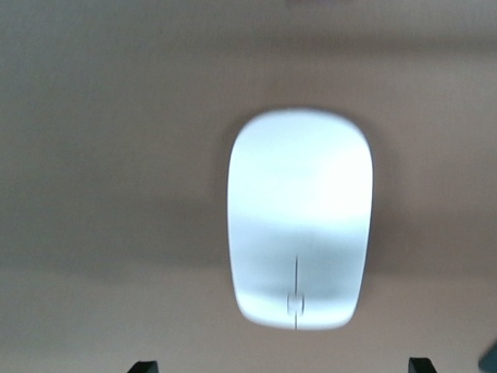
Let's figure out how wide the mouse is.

2.3 inches

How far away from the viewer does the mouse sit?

6.6 inches

